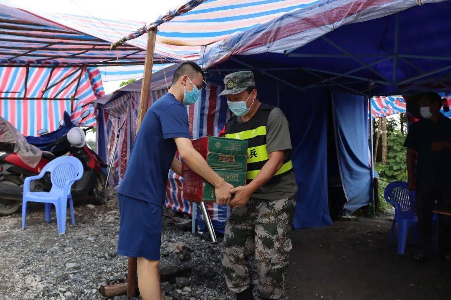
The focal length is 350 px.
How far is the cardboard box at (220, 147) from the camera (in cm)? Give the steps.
Edges: (193, 147), (247, 142)
True size ≈ 38.9 cm
Size in pixels = √((247 - 193)² + (147 - 142)²) = 54 px
Distance = focal length · true size / size in pixels = 350 · 38.9 / 54 = 252.1 cm
